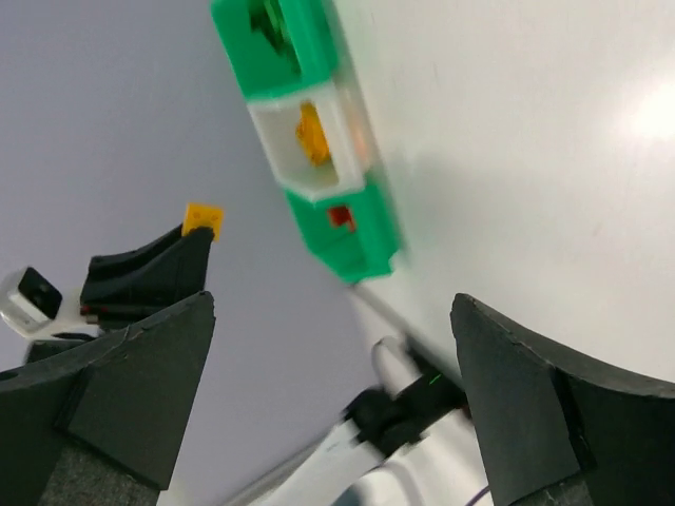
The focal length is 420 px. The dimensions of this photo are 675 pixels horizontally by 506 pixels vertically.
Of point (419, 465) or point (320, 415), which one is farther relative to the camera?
point (419, 465)

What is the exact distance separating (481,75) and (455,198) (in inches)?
4.70

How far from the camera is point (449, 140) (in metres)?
0.337

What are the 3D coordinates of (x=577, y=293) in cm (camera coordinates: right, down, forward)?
(16.2, 3.0, 28.8)

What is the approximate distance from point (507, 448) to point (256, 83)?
548 mm

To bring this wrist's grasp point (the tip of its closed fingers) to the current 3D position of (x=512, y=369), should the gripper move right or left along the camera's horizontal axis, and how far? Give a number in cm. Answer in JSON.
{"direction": "right", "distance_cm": 4.3}

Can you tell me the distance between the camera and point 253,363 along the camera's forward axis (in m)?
0.808

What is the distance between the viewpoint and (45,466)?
6.9 centimetres

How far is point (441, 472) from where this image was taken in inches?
35.67

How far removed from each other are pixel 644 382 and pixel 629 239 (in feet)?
0.645

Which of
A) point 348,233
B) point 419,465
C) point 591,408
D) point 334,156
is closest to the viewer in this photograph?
point 591,408

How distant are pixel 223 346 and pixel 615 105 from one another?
71.6 centimetres

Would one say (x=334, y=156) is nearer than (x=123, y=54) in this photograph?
Yes

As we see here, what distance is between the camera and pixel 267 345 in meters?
0.808

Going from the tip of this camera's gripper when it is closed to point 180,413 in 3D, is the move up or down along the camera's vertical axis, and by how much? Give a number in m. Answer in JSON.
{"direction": "down", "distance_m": 0.030}

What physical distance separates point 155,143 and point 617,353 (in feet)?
2.057

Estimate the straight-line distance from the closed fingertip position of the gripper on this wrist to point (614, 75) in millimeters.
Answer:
178

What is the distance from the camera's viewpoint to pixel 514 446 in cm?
9.3

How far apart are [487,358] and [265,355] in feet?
2.471

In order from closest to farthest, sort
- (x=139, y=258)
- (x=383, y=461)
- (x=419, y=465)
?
(x=139, y=258) → (x=383, y=461) → (x=419, y=465)

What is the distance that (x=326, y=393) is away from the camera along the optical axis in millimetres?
909

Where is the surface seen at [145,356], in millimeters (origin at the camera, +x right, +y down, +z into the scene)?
(-49, 26, 101)

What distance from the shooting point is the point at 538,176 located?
10.67 inches

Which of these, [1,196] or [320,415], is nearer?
[1,196]

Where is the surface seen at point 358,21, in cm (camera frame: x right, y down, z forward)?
(1.1, -20.8, 37.4)

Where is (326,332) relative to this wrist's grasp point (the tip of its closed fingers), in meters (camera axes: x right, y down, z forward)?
(-0.035, 0.151, 0.710)

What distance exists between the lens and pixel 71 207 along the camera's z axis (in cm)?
60.0
